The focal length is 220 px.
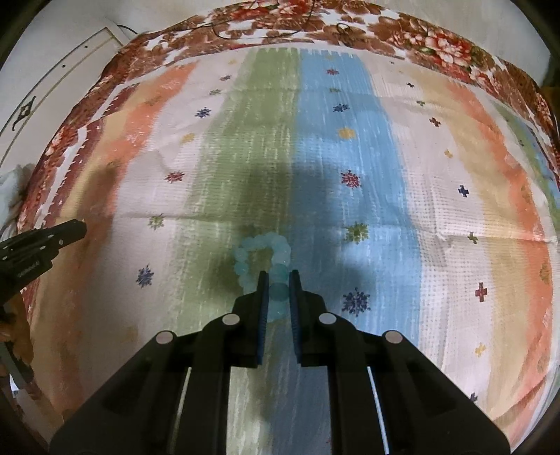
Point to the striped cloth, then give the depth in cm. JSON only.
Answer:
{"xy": [350, 157], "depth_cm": 21.1}

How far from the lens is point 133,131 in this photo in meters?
0.275

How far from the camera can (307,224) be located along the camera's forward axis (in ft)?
0.609

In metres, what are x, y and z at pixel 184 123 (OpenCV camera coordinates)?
(-0.137, -0.149, 0.263)

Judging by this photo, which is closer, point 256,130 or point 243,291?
point 243,291

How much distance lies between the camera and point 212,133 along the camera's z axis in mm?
245

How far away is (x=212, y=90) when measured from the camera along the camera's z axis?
0.966 feet

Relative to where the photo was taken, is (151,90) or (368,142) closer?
(368,142)

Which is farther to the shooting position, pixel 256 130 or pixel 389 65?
pixel 389 65

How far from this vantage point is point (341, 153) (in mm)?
214

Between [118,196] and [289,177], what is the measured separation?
222 millimetres

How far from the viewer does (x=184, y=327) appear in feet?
0.512

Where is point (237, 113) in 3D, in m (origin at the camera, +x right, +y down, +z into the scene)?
(-0.057, -0.153, 0.258)

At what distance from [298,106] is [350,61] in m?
0.206

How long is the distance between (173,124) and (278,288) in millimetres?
285

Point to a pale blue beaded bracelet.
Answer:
(260,250)

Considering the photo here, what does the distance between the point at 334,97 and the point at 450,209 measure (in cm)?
21.1

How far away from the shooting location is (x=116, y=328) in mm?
154

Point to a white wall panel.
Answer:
(53, 80)

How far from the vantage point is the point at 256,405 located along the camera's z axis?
126mm
